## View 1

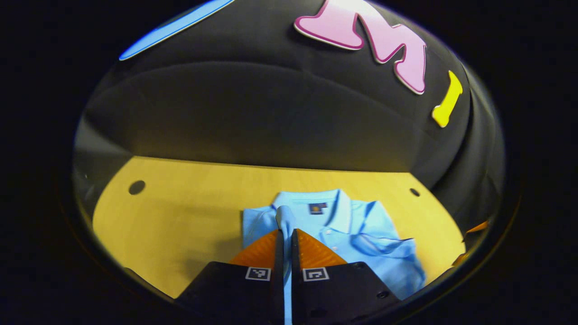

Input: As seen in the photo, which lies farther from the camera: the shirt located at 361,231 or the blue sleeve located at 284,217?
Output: shirt
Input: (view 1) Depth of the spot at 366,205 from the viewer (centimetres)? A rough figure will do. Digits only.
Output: 27
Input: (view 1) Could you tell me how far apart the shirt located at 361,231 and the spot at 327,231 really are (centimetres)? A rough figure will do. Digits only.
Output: 7
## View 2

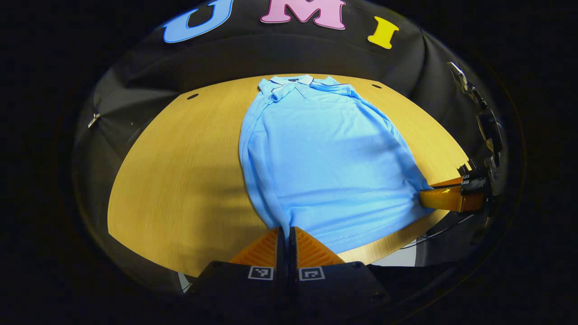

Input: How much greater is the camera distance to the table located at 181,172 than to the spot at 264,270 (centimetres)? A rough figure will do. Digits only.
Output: 13
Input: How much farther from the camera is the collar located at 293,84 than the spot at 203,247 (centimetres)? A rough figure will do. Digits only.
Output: 28
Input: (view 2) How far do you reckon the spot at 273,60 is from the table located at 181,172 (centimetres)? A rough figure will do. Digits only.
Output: 60
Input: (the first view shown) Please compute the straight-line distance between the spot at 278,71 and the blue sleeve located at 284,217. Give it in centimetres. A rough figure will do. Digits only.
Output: 22
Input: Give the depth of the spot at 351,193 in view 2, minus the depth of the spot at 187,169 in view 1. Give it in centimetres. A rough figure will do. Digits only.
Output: -12
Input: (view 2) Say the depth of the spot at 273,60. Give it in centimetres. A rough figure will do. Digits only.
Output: 46
